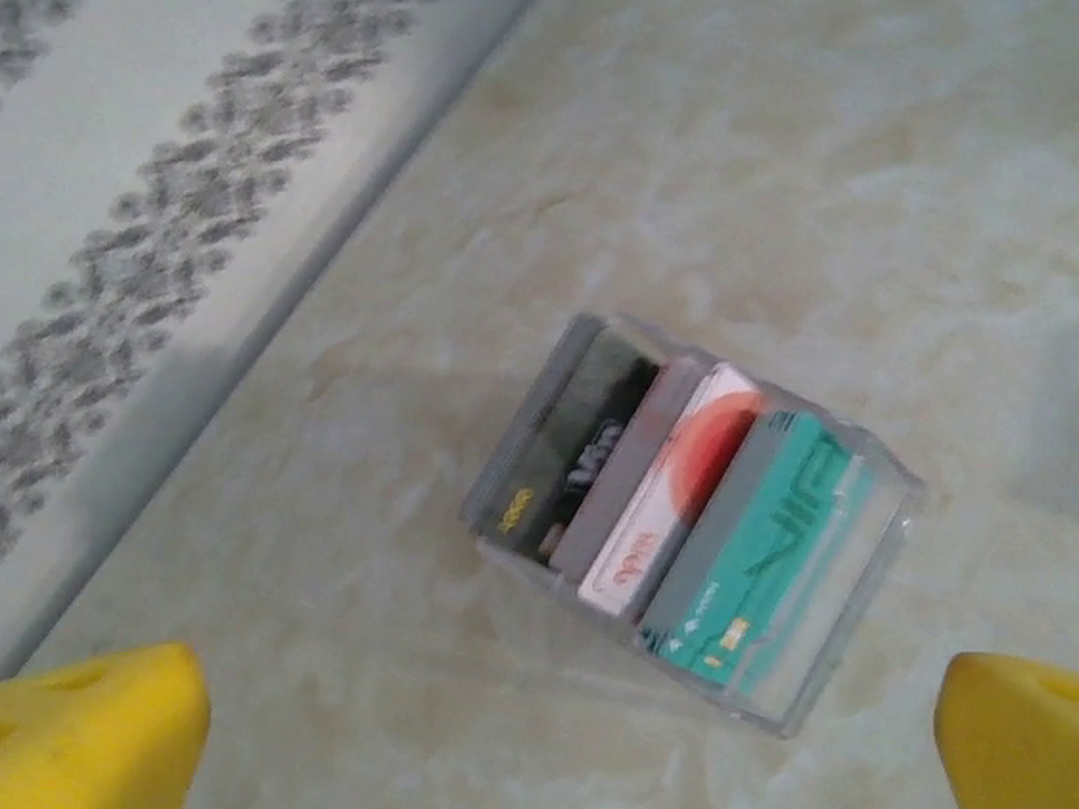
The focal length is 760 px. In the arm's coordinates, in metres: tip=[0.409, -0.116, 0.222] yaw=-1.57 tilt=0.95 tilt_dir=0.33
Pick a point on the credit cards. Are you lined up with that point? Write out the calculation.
Credit cards: pixel (696, 501)
Where the gripper would land if lowered vertically: (813, 730)
Gap right in the picture ≈ -0.022 m
Gap up in the picture ≈ 0.072 m
Picture right, in the arm's axes = (cos(yaw), sin(yaw)) = (cos(-1.57), sin(-1.57)) = (0.001, -1.000)
Picture up, in the arm's axes = (-sin(yaw), cos(yaw)) = (1.000, 0.001)
Move = gap right * picture right + gap up * picture up = -0.022 * (0.001, -1.000) + 0.072 * (1.000, 0.001) = (0.072, 0.022) m
New position = tip + move = (0.409, -0.116) + (0.072, 0.022) = (0.481, -0.094) m
Length of the move = sqrt(0.072^2 + 0.022^2) = 0.075 m
Lined up (within 0.02 m)? 0.075 >= 0.02, so no
